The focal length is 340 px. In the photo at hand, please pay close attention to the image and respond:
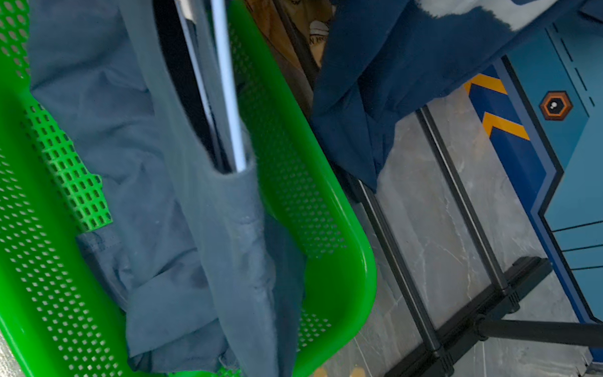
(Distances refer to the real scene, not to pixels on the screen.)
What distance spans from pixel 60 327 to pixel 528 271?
23.16 inches

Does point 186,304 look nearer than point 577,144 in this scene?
Yes

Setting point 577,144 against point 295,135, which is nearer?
point 295,135

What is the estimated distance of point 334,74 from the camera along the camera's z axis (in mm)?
338

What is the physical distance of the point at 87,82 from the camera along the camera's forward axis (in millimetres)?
327

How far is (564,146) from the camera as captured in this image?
19.95 inches

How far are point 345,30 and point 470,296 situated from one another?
39.6 centimetres

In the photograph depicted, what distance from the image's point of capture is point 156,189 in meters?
0.32

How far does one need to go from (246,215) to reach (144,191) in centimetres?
22.3

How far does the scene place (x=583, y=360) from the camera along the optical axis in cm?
53.6

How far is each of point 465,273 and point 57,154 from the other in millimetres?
523

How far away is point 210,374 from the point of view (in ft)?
1.07

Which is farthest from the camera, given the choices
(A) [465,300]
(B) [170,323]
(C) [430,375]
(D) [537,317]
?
(D) [537,317]

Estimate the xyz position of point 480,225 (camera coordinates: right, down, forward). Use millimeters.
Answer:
(273, 52, 485)

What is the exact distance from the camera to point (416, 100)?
480mm

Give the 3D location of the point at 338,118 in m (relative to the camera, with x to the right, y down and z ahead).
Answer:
(0.043, -0.073, 0.390)

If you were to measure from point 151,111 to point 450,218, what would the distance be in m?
0.42

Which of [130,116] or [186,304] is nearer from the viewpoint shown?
[186,304]

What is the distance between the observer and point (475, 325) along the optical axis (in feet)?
1.39

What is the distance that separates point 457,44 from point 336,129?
0.17 metres

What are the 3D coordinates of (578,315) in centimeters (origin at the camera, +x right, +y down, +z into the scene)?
(52.0, 22.1, 56.5)

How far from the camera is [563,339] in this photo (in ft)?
1.05

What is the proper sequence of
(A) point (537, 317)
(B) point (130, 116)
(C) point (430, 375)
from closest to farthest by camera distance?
(B) point (130, 116)
(C) point (430, 375)
(A) point (537, 317)
